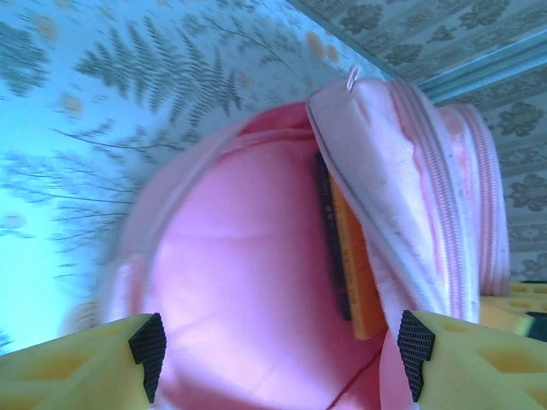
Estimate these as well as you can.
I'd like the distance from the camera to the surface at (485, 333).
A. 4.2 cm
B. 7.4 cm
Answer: B
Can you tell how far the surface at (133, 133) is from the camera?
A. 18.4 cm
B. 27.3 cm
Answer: B
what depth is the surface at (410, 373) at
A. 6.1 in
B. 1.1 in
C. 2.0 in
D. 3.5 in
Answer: D
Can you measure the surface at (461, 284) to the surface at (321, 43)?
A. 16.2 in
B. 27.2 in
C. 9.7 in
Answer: A
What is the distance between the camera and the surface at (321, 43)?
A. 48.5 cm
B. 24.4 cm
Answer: A
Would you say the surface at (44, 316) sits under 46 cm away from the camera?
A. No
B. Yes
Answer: B
